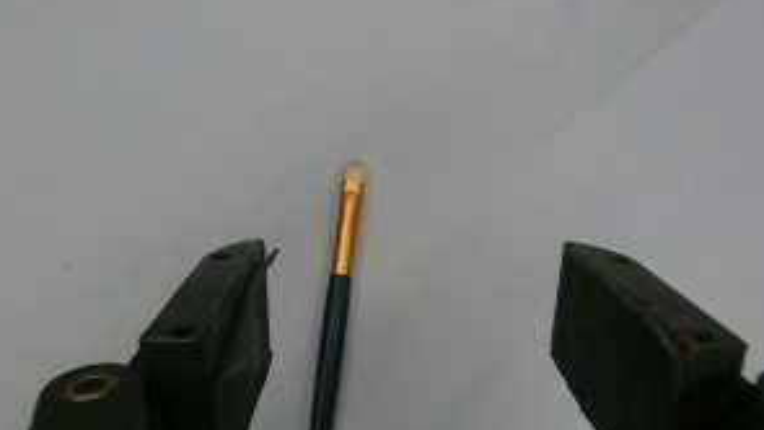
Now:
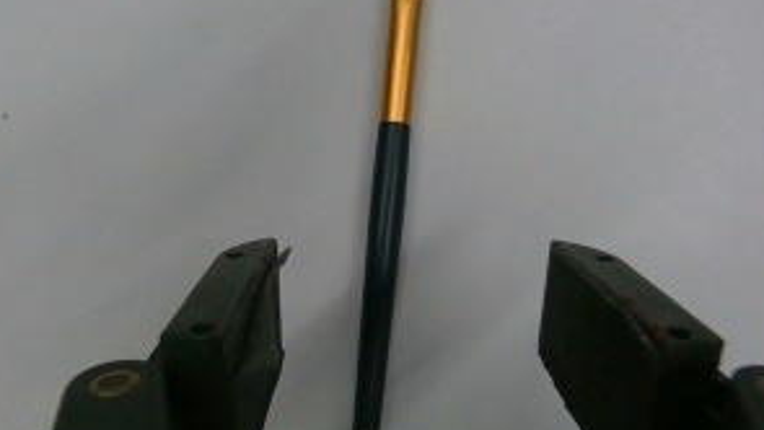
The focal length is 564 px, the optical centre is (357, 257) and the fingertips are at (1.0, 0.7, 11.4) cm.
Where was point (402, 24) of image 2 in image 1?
[347, 212]
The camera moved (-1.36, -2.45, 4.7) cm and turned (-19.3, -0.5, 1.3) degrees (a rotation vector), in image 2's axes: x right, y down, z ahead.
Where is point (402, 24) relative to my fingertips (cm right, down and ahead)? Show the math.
Same point in image 1: (347, 212)
Lens distortion: small
Without the rotation = (347, 212) rotated by (19.3, 0.5, -1.3) degrees = (348, 8)
Parallax in x = 348 - 402 = -54 px
Pixels from centre = 348 - 357 = -9 px
Depth = (focal length · move right - pixels from centre · move ahead) / parallax = (564 · (-1.36) - (-9) · 4.7) / (-54) = (-767.04 - (-42.3)) / (-54) = -724.74 / (-54) = 13.4 cm
Right of the camera = (x - centre x) · depth / focal length = (402 - 357) · 13.4 / 564 = 1.1 cm
Down from the camera = (y - centre y) · depth / focal length = (24 - 257) · 13.4 / 564 = -5.5 cm
From the fingertips = (right, down, depth) - fingertips = (1.1, -5.5, 13.4) - (1.0, 0.7, 11.4) = (0.1, -6.2, 2.0) cm
Between the fingers? no
